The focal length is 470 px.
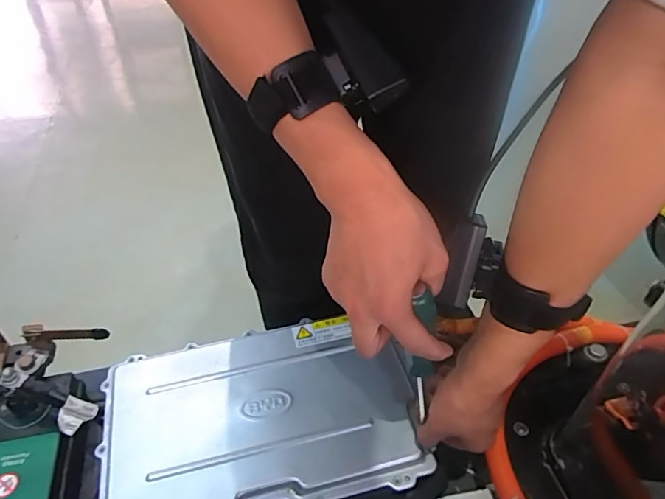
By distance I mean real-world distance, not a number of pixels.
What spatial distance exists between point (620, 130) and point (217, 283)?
986mm

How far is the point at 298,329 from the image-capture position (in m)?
0.550

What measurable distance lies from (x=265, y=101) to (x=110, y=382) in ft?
1.227

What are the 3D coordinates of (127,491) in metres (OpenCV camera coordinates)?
(-0.187, 0.221, 0.420)

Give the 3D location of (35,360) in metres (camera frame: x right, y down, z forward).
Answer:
(-0.328, 0.123, 0.503)

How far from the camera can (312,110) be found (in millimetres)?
304

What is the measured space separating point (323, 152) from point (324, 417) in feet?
0.947

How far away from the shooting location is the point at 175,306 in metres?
1.094

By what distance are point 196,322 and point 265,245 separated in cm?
60.3

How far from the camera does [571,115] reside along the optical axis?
27.5 cm

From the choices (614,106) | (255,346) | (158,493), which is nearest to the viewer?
(614,106)

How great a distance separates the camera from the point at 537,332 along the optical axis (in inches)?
13.29

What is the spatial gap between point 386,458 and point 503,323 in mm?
186

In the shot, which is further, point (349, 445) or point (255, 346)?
point (255, 346)

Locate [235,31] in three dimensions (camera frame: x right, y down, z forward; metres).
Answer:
(-0.060, -0.134, 0.290)

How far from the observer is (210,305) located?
1101 mm

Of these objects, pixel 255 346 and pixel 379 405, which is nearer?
pixel 379 405

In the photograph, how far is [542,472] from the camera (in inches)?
19.59

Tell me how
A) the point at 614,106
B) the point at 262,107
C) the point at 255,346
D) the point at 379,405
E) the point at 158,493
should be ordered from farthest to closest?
the point at 255,346 > the point at 379,405 > the point at 158,493 > the point at 262,107 > the point at 614,106

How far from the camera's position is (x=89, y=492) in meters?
0.490

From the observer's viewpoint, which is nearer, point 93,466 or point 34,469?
point 34,469

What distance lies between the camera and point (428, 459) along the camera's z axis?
45.6 cm

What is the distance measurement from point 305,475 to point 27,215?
4.418ft
